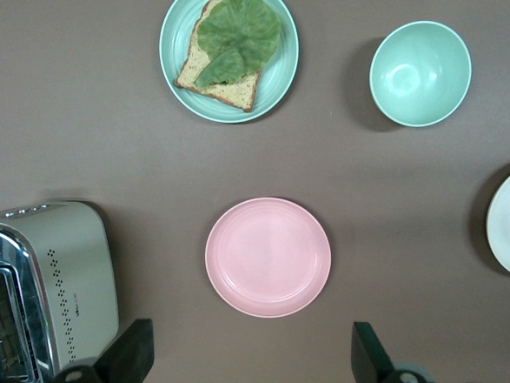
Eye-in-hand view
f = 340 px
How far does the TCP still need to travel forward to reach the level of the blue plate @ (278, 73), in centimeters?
34.8 centimeters
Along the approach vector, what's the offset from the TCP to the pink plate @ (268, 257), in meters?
0.385 meters
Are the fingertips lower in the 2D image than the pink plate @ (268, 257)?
yes
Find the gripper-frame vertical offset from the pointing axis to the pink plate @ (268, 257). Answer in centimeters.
4.4 centimeters down
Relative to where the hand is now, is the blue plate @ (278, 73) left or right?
right
